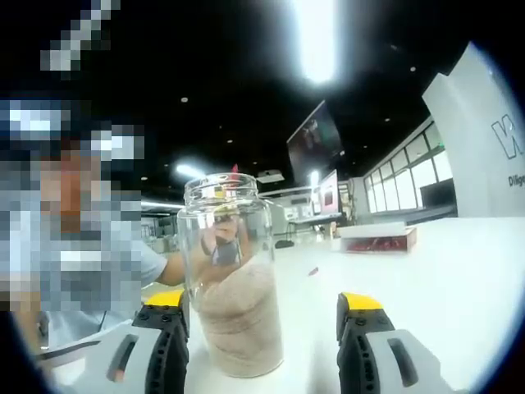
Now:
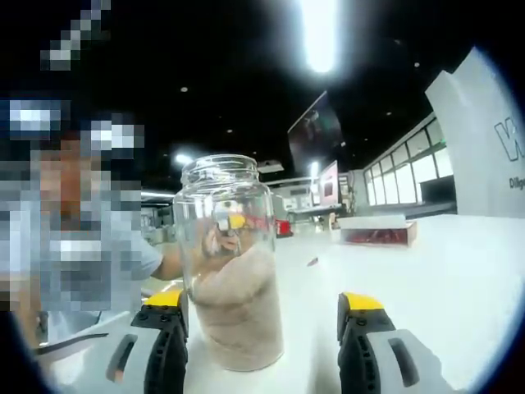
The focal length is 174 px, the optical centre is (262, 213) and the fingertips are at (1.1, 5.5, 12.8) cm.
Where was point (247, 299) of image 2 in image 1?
[248, 309]
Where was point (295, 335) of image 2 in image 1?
[296, 343]
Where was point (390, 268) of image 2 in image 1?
[389, 276]
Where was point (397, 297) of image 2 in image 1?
[397, 303]
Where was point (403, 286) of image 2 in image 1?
[401, 292]
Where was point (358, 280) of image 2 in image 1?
[359, 287]
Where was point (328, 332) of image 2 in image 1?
[327, 341]
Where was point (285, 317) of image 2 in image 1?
[284, 325]
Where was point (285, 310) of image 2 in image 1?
[287, 319]
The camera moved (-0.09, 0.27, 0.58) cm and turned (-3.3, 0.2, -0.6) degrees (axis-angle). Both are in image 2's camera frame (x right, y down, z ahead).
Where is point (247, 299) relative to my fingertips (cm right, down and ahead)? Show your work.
Same point in image 1: (248, 309)
Lens distortion: too large to triangulate
Depth by eye ≈ 10.1 cm
Right of the camera ≈ -1.0 cm
Down from the camera ≈ 5.5 cm
Offset = (right, down, depth) − fingertips = (-1.0, 5.5, 10.1) − (1.1, 5.5, 12.8) = (-2.1, 0.0, -2.7) cm
Would the fingertips close on that exact spot? maybe
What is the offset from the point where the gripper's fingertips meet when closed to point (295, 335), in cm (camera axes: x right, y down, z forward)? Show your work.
Same point in image 1: (296, 343)
Lens distortion: too large to triangulate
Depth by eye ≈ 14.4 cm
Right of the camera ≈ 3.4 cm
Down from the camera ≈ 12.5 cm
Offset = (right, down, depth) − fingertips = (3.4, 12.5, 14.4) − (1.1, 5.5, 12.8) = (2.3, 7.0, 1.6) cm
Would the fingertips close on that exact spot? no
